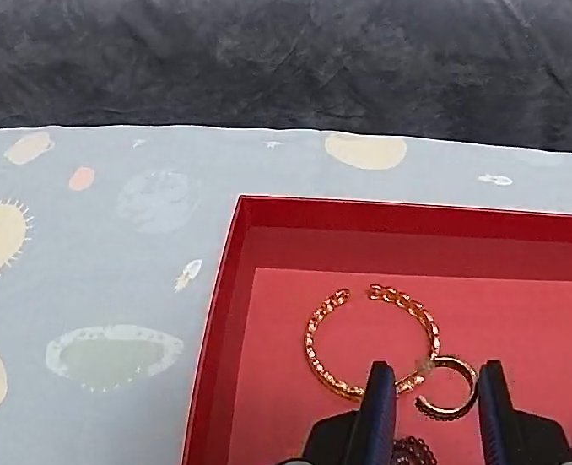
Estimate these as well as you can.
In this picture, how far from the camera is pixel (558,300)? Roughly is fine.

23 cm.

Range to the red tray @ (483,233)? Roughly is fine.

22 cm.

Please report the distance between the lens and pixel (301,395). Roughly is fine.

21 cm.

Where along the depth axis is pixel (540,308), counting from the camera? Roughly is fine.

23 cm.

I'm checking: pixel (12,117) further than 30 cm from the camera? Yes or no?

Yes.

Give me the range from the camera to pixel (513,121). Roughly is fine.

73 cm.

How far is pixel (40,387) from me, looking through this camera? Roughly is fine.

23 cm.

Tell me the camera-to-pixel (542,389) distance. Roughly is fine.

20 cm.

